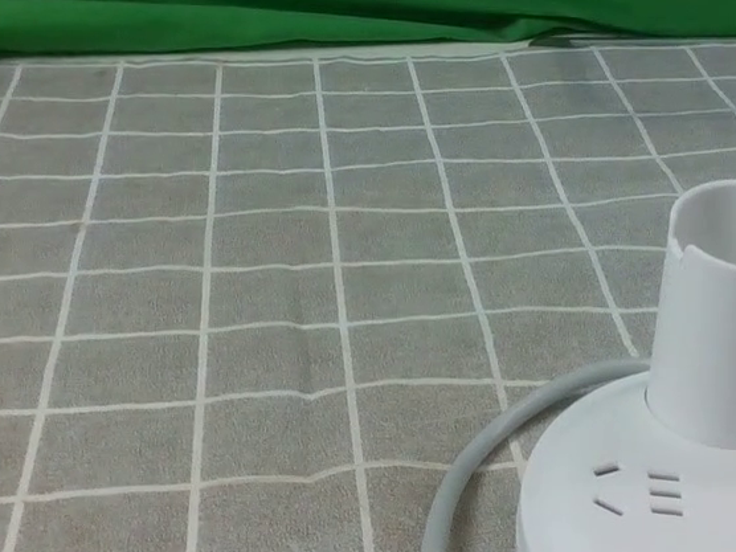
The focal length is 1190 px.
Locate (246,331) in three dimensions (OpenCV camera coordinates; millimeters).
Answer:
(-41, 19, 408)

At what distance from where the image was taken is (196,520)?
0.332 m

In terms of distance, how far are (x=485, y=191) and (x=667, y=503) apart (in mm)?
222

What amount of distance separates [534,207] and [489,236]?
0.098ft

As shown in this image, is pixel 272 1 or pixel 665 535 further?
pixel 272 1

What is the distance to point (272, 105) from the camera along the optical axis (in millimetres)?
566

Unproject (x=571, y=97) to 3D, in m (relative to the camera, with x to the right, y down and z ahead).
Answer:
(0.097, -0.085, 0.569)

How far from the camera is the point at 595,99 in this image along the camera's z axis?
0.565 m

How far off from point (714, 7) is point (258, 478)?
40.6 cm

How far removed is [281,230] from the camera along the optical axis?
0.466 meters

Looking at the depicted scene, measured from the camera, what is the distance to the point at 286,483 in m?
0.344

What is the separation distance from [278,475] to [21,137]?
258mm

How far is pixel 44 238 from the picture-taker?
0.463 metres

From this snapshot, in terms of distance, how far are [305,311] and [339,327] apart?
1.7 cm

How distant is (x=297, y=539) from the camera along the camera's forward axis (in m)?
0.325

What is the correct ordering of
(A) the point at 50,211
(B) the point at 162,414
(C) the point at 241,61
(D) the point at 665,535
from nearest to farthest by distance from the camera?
(D) the point at 665,535
(B) the point at 162,414
(A) the point at 50,211
(C) the point at 241,61

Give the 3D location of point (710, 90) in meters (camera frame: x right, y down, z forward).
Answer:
(0.165, -0.090, 0.573)

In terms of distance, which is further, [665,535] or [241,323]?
[241,323]

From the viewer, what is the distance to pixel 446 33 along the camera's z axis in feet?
2.081

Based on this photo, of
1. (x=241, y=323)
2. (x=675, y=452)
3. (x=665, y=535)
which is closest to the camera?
(x=665, y=535)

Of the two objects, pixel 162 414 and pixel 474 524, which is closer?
pixel 474 524

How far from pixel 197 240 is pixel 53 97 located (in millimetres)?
155

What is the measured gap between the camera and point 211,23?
2.032ft
